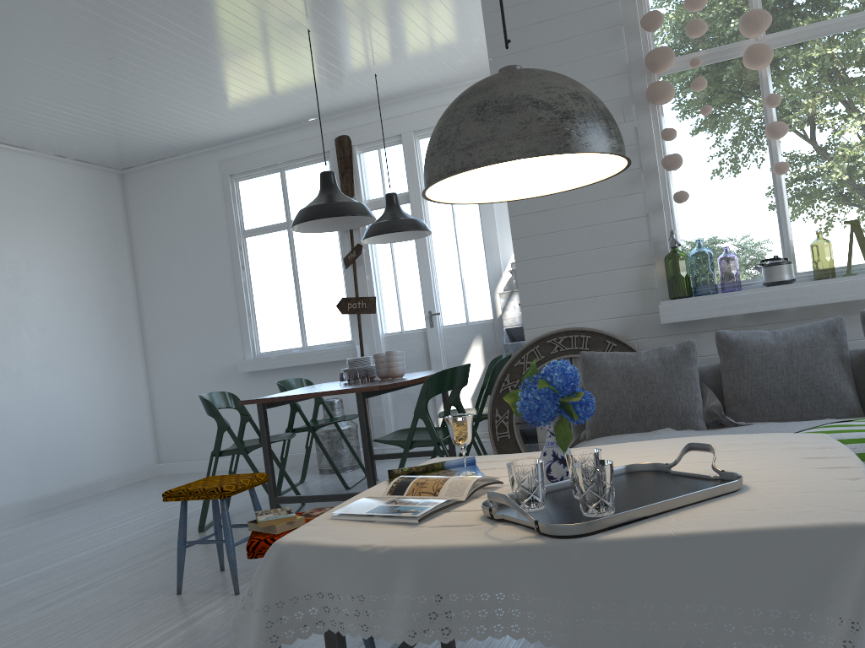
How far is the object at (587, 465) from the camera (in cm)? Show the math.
Edge pixels: (579, 448), (579, 499)
Actual size ≈ 12.9 cm
Apparent size = 499 − 448 = 51 px
Focal length ≈ 750 px
Depth = focal length × actual size ÷ apparent size = 750 × 12.9 ÷ 51 = 189.7 cm
